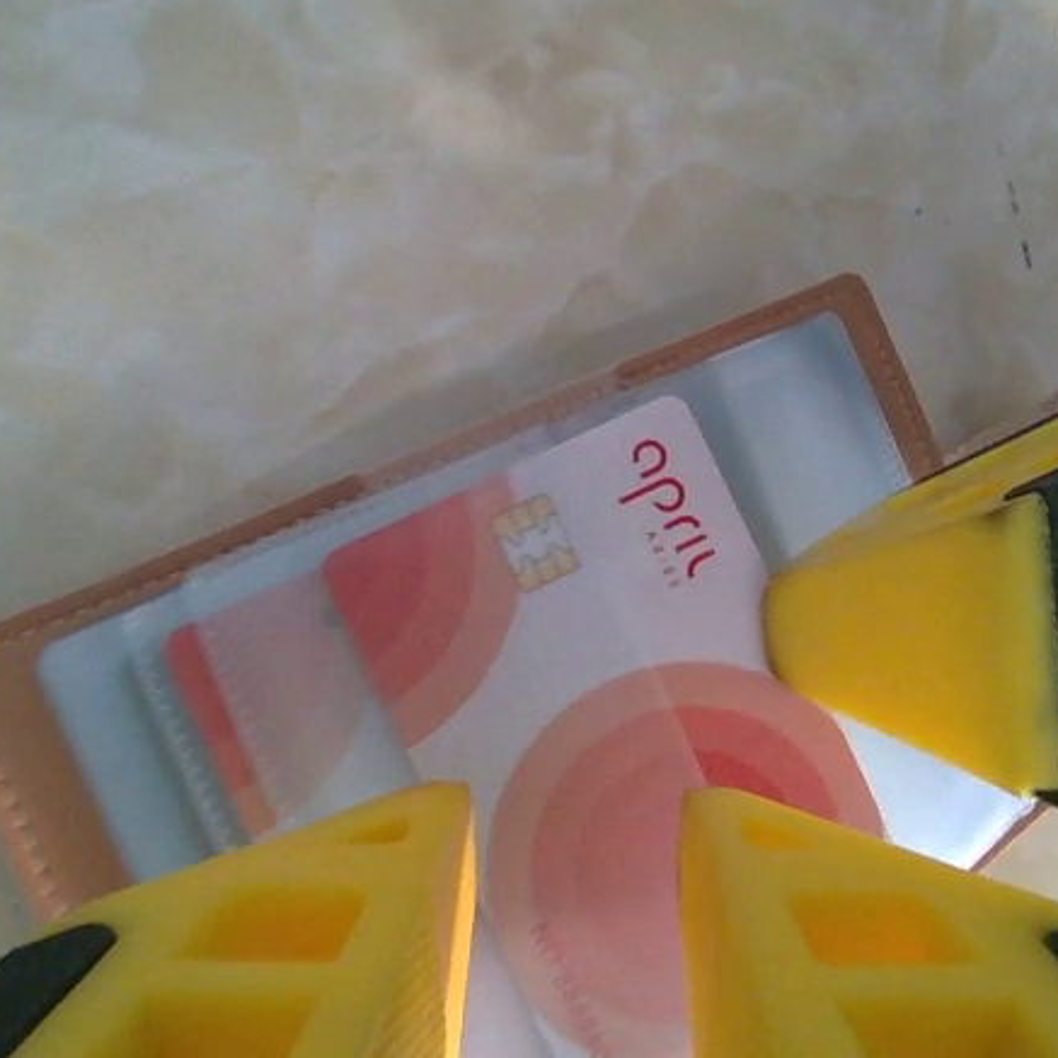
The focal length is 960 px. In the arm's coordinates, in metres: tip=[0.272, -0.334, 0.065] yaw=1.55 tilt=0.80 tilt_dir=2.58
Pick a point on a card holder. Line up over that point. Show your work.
Card holder: pixel (105, 797)
Spot straight below the gripper: (411, 783)
Gap right in the image ≈ -0.041 m
Gap up in the image ≈ 0.000 m
Image right, in the arm's axes = (cos(yaw), sin(yaw)) = (cos(1.55), sin(1.55)) = (0.021, 1.000)
Image up, in the arm's axes = (-sin(yaw), cos(yaw)) = (-1.000, 0.021)
Move = gap right × image right + gap up × image up = -0.041 × (0.021, 1.000) + 0.000 × (-1.000, 0.021) = (-0.001, -0.041) m
Target = tip + move = (0.272, -0.334) + (-0.001, -0.041) = (0.271, -0.375) m
Length of the move = √((-0.001)² + (-0.041)²) = 0.041 m
Lined up before moving (within 0.02 m)? 0.041 ≥ 0.02, so no
